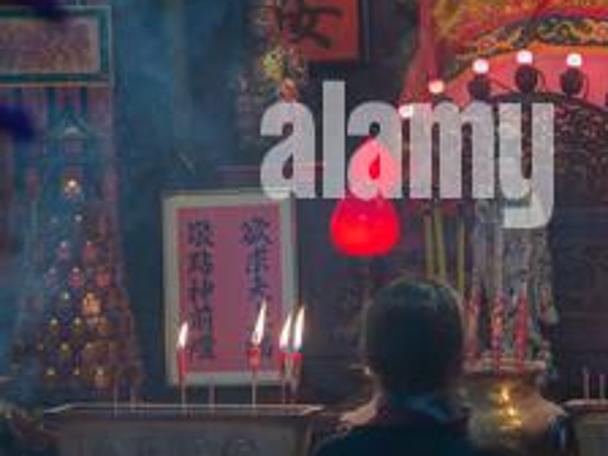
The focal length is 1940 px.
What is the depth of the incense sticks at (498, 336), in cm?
547.7
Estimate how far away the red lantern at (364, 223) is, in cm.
700.0
